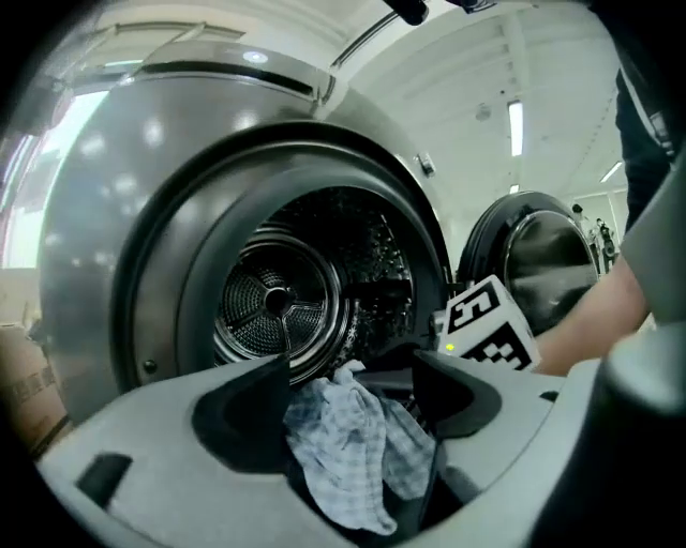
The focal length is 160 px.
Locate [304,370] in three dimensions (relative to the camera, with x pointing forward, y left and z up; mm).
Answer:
(532, 156, -359)

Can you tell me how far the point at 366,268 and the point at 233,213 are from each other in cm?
51.8

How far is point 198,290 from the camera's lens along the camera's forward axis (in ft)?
0.243

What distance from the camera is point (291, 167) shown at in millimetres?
115

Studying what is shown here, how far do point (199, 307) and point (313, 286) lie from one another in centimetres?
57.7

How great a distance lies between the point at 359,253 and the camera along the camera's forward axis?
0.586m

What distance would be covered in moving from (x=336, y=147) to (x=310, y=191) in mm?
66

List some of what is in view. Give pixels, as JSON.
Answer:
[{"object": "bunched cloth", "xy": [349, 448]}]

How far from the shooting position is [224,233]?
8.4 cm

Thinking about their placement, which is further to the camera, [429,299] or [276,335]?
[276,335]

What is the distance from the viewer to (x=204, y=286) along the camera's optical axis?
77 millimetres

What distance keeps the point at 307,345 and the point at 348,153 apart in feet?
2.035

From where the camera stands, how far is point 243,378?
65 millimetres

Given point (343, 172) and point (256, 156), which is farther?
point (343, 172)

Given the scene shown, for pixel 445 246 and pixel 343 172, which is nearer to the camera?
pixel 343 172

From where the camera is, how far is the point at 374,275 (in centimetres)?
55.7

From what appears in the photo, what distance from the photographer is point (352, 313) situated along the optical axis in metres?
0.688

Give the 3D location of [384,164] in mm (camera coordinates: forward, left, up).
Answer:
(198, -51, 153)
